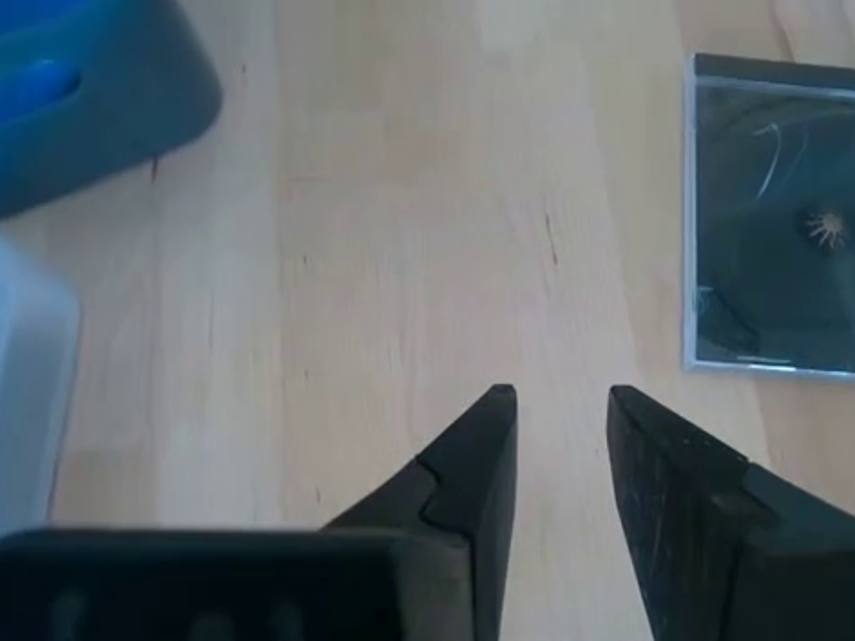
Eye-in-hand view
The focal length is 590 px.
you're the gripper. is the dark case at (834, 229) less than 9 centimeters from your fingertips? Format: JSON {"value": false}
